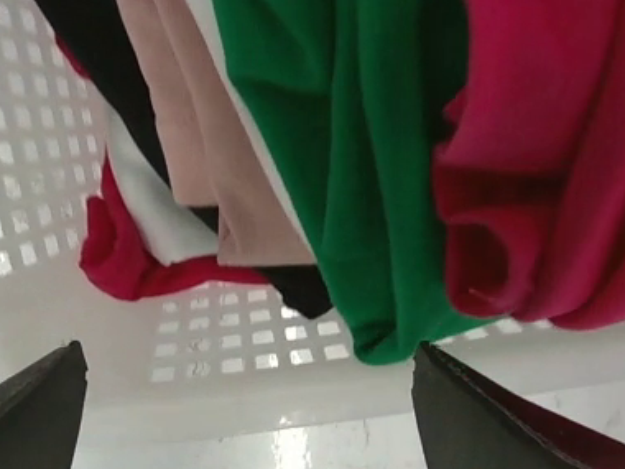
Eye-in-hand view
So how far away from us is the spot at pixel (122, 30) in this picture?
17.8 centimetres
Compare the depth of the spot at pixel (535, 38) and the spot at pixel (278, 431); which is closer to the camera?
the spot at pixel (535, 38)
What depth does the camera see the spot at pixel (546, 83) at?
10.4 centimetres
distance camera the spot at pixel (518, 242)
12.3 centimetres
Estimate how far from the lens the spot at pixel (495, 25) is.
9.9 centimetres
